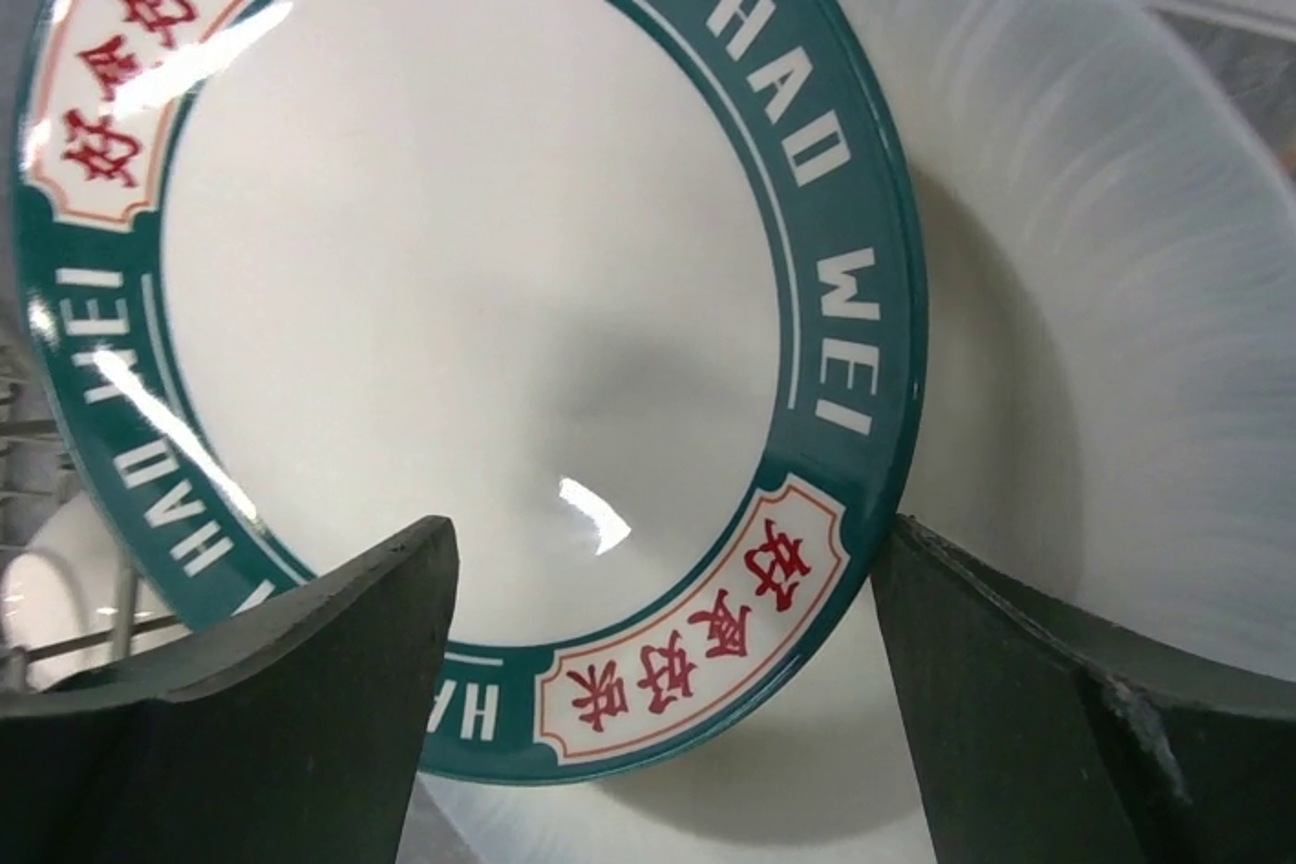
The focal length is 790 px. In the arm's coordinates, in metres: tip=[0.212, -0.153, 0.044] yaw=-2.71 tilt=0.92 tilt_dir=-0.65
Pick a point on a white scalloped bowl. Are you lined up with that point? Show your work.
White scalloped bowl: pixel (1141, 461)
Spot straight below the gripper: (699, 517)
Gap right in the image ≈ 0.077 m
Gap up in the image ≈ 0.013 m
Image right, in the arm's axes = (cos(yaw), sin(yaw)) = (cos(-2.71), sin(-2.71)) = (-0.908, -0.418)
Image up, in the arm's axes = (-sin(yaw), cos(yaw)) = (0.418, -0.908)
Move = gap right × image right + gap up × image up = 0.077 × (-0.908, -0.418) + 0.013 × (0.418, -0.908) = (-0.064, -0.044) m
New position = tip + move = (0.212, -0.153) + (-0.064, -0.044) = (0.148, -0.197) m
Length of the move = √((-0.064)² + (-0.044)²) = 0.078 m
Lined up (within 0.02 m)? 0.078 ≥ 0.02, so no
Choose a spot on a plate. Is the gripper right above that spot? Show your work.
Plate: pixel (468, 260)
Spot straight below the gripper: (699, 517)
Gap right in the image ≈ -0.053 m
Gap up in the image ≈ 0.053 m
Image right, in the arm's axes = (cos(yaw), sin(yaw)) = (cos(-2.71), sin(-2.71)) = (-0.908, -0.418)
Image up, in the arm's axes = (-sin(yaw), cos(yaw)) = (0.418, -0.908)
Move = gap right × image right + gap up × image up = -0.053 × (-0.908, -0.418) + 0.053 × (0.418, -0.908) = (0.070, -0.026) m
New position = tip + move = (0.212, -0.153) + (0.070, -0.026) = (0.282, -0.179) m
Length of the move = √(0.070² + (-0.026)²) = 0.075 m
Lined up (within 0.02 m)? 0.075 ≥ 0.02, so no
